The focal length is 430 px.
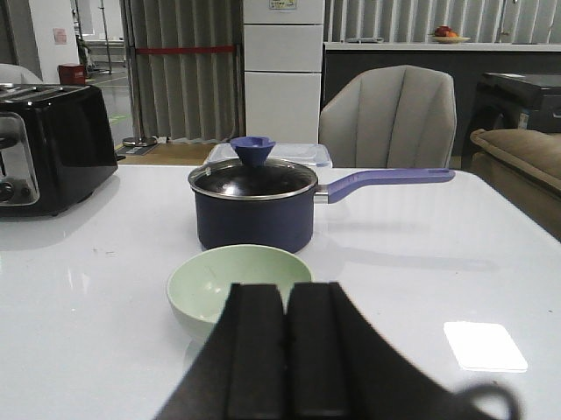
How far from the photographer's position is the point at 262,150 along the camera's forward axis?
526mm

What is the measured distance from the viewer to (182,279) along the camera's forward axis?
422mm

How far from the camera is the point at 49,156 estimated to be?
60.5 centimetres

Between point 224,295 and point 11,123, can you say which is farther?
point 11,123

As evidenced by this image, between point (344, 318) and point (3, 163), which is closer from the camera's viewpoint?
point (344, 318)

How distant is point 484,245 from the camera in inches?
22.20

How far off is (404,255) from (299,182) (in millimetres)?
163

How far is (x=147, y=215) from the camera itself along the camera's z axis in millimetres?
702

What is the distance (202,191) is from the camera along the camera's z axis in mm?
507

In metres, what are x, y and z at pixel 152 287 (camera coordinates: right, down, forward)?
(-0.153, 0.100, 0.499)

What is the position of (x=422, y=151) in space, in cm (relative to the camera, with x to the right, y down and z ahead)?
(46.5, -16.6, 144.9)

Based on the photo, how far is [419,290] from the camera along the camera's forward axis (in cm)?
47.2

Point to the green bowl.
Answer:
(230, 282)

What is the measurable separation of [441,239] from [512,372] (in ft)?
0.817

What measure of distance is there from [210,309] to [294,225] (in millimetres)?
153

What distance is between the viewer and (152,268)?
54.2 centimetres

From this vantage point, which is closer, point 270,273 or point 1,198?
point 270,273

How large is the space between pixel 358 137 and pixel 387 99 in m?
0.171
